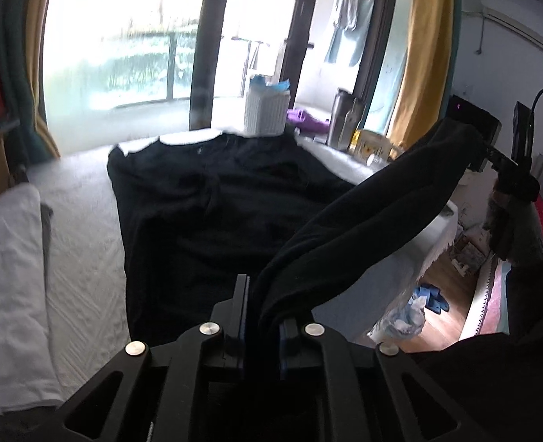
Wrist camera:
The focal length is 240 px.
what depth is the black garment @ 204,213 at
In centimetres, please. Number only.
31.6
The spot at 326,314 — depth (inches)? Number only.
9.4
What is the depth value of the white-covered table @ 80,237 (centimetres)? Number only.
25.0
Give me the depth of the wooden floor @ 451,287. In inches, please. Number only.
52.9
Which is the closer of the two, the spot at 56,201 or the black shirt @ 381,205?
black shirt @ 381,205
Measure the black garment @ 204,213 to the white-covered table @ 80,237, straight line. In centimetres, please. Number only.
18.3
